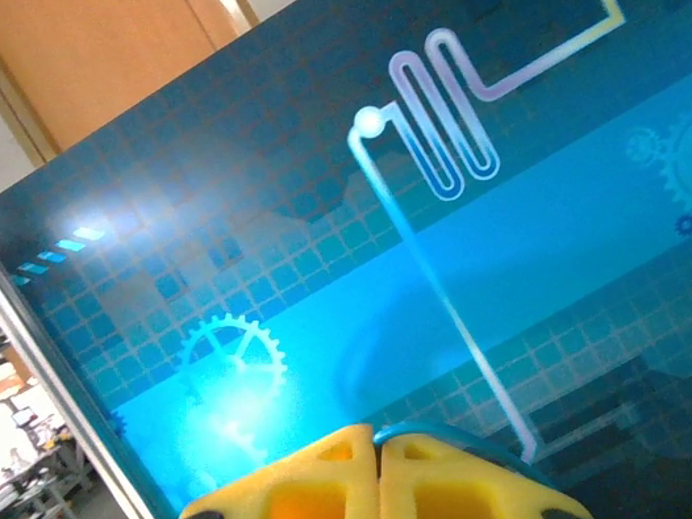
[request] How far off is the spot at pixel (71,386) from whoever took this picture?
[A] 742 mm
[B] 381 mm
[reply] [A]
[request] Is the spot at pixel (663,354) at less than 900 mm from the camera?
[A] Yes
[B] No
[reply] [A]
[request] Can you tell how far the spot at pixel (609,356) is from the camera?
[A] 1053 mm
[B] 1620 mm
[C] 685 mm
[D] 446 mm
[reply] [C]
[request] distance camera the spot at pixel (451,181)
[A] 675 mm
[B] 465 mm
[reply] [A]
[request] Depth estimate for the spot at pixel (8,414), please.
[A] 2285 mm
[B] 16591 mm
[C] 4424 mm
[D] 8568 mm
[reply] [C]
[request] I'm trying to figure out if the spot at pixel (167,334) or the spot at pixel (25,440) is closer to the camera. Which?
[A] the spot at pixel (25,440)
[B] the spot at pixel (167,334)
[reply] [B]
[request] how far between the spot at pixel (609,356) and the spot at pixel (451,181)
[A] 83 mm
[B] 641 mm
[C] 164 mm
[D] 324 mm
[reply] [D]
